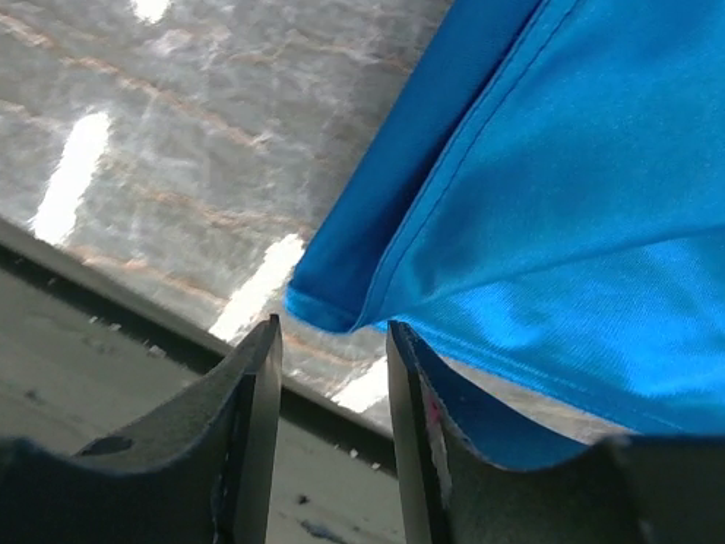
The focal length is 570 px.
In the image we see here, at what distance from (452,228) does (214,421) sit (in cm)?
8.1

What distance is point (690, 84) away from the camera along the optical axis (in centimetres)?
12.0

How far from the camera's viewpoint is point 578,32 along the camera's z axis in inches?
4.48

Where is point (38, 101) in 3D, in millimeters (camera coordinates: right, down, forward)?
(-87, -46, 147)

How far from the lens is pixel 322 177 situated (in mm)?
154

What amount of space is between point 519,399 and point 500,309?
0.054 metres

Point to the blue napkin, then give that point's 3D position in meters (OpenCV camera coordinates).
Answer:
(578, 164), at (0.049, -0.025, 0.131)

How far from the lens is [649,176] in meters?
0.129

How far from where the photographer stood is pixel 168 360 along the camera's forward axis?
0.696ft

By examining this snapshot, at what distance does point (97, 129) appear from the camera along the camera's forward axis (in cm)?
15.1

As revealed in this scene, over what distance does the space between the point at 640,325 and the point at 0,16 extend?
18.8 centimetres

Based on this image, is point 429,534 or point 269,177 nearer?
point 429,534

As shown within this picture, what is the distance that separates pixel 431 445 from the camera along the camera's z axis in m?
0.084

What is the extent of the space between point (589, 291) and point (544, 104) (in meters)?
0.059

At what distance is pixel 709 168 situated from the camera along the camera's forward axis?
0.417 feet

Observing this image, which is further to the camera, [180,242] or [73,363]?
[73,363]

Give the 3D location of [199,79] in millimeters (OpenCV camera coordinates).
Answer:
(-41, -48, 139)

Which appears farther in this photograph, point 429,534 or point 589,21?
point 589,21
